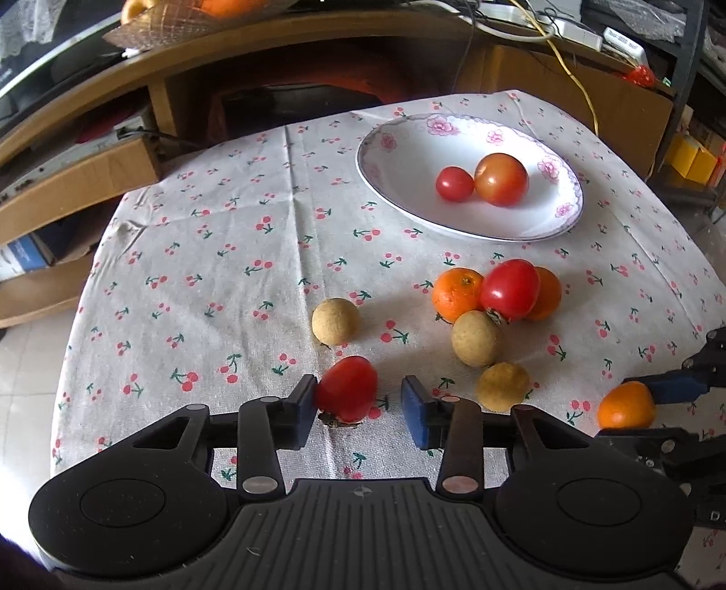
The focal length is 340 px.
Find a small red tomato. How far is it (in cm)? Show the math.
Pixel: (346, 395)
Opposite edges: (333, 416), (366, 359)
Span in the image = √((366 − 333)² + (416 − 359)²) = 66 px
Physical span ≈ 2.9 cm
Distance from the camera = focal length × physical span ÷ span in the image = 340 × 2.9 ÷ 66 = 14.9 cm
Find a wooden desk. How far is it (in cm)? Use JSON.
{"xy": [318, 27], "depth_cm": 24.8}
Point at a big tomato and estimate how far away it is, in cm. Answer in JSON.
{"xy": [510, 289], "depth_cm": 15.5}
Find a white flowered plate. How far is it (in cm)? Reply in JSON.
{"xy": [376, 181], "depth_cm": 23.3}
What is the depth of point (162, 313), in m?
0.197
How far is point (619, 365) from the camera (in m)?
0.168
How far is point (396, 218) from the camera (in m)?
0.245
